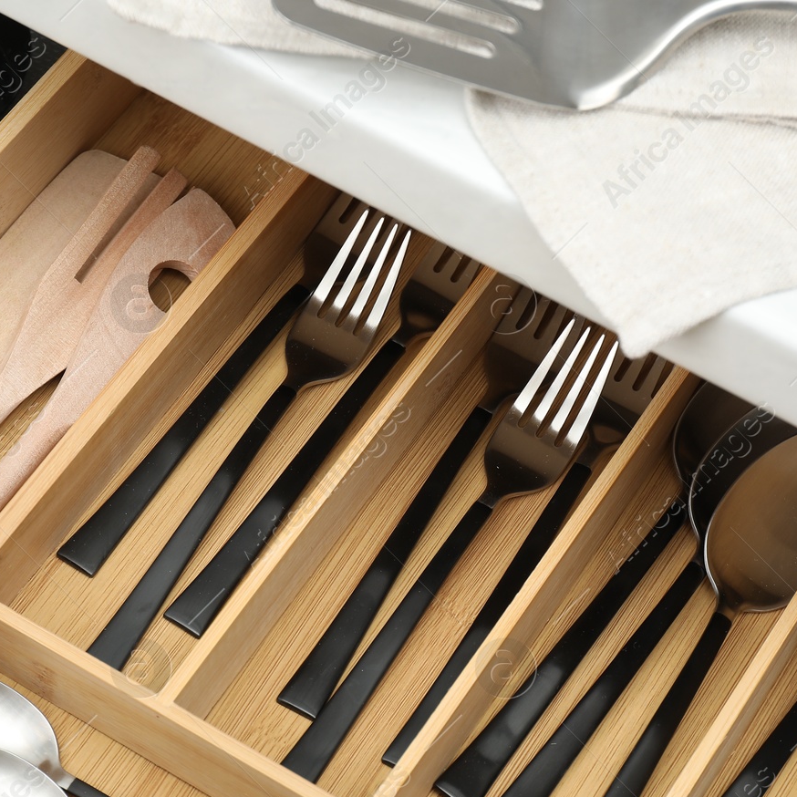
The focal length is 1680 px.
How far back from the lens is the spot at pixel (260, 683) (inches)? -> 23.0
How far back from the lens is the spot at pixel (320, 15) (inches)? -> 17.2
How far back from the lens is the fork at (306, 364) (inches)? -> 24.4
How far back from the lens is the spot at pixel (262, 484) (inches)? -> 24.1
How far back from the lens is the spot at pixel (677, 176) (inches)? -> 17.1
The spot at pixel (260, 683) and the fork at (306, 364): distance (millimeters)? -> 120
